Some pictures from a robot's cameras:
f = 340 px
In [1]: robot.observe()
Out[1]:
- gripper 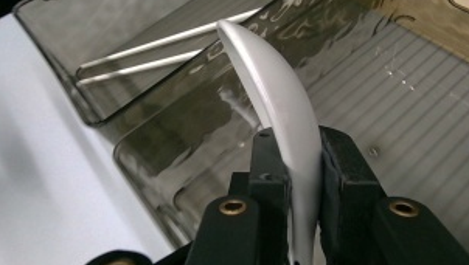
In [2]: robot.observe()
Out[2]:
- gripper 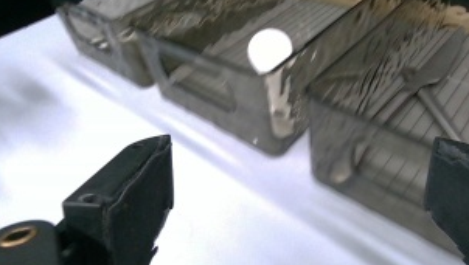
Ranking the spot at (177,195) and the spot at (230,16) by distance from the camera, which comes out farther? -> The spot at (230,16).
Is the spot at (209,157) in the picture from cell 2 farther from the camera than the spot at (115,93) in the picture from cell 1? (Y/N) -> N.
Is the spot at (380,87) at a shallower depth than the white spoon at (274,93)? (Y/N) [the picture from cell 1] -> N.
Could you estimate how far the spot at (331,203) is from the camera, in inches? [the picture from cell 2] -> About 8.5 in.
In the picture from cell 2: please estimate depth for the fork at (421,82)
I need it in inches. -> About 11.0 in.
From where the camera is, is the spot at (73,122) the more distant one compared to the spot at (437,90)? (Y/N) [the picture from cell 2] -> Y.
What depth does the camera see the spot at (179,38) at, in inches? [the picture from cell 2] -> About 13.7 in.
